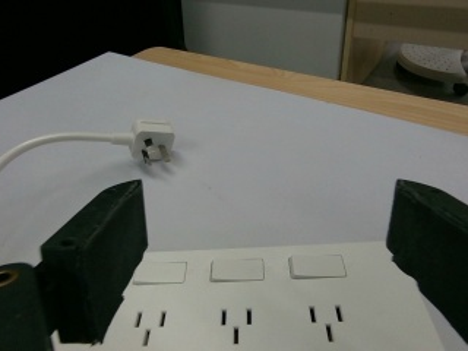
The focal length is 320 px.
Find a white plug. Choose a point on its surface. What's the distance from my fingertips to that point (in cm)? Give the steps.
Where the fingertips would meet: at (264, 193), depth ≈ 11.2 cm
White plug: at (154, 135), depth ≈ 27.7 cm
Forward = object depth - fingertip depth = 27.7 - 11.2 = 16.5 cm
Right of the fingertips ≈ -8.3 cm
Down from the fingertips ≈ -4.1 cm
Straight-line distance = √(forward² + right² + down²) = √(16.5² + (-8.3)² + (-4.1)²) = 18.9 cm
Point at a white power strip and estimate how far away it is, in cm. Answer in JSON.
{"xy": [322, 296], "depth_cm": 16.0}
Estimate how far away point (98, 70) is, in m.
0.49
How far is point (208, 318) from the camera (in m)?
0.16
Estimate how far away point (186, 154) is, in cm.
30.5
